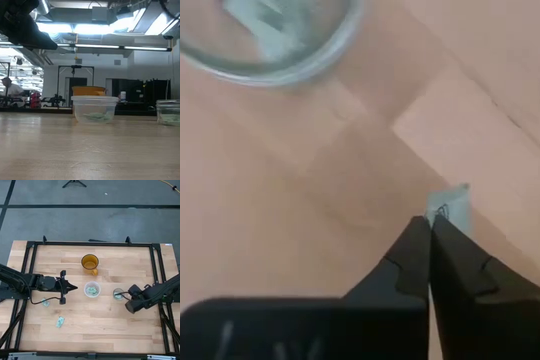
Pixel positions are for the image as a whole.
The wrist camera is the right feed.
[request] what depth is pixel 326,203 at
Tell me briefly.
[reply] Maybe 15.3 centimeters.
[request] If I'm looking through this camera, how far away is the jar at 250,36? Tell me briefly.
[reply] 14.5 centimeters, roughly.
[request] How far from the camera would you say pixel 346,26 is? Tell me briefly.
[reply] 14.5 centimeters, roughly.
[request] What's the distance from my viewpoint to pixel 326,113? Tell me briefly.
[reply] Maybe 15.0 centimeters.
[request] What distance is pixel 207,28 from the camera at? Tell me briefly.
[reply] About 14.7 centimeters.
